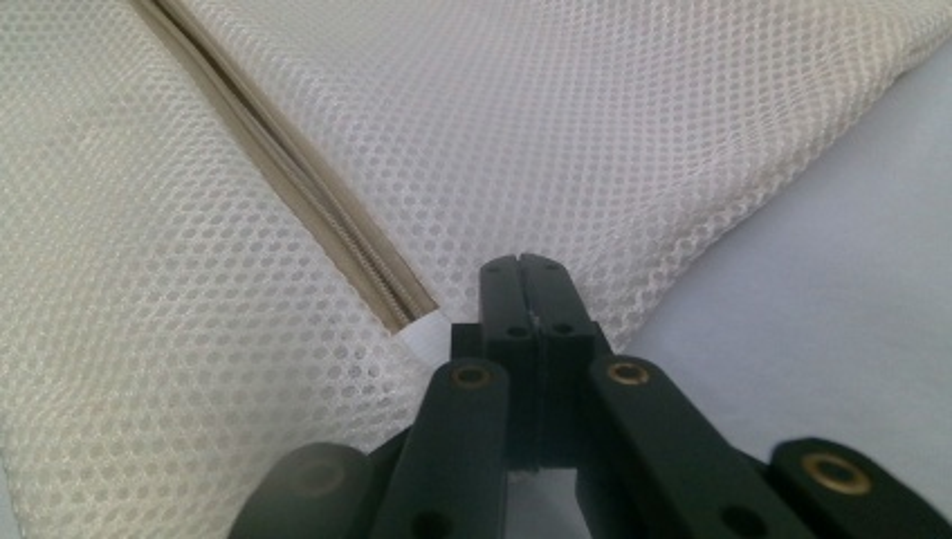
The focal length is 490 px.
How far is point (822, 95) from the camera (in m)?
0.13
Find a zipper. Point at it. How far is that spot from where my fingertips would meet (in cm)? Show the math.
Where the fingertips would meet: at (513, 297), depth ≈ 11.2 cm
Zipper: at (304, 192), depth ≈ 11.6 cm
Forward = object depth - fingertip depth = 11.6 - 11.2 = 0.4 cm
Right of the fingertips ≈ -4.9 cm
Down from the fingertips ≈ -2.5 cm
Total distance = sqrt(forward^2 + right^2 + down^2) = sqrt(0.4^2 + (-4.9)^2 + (-2.5)^2) = 5.5 cm
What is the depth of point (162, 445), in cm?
8.2
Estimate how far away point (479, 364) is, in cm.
7.0
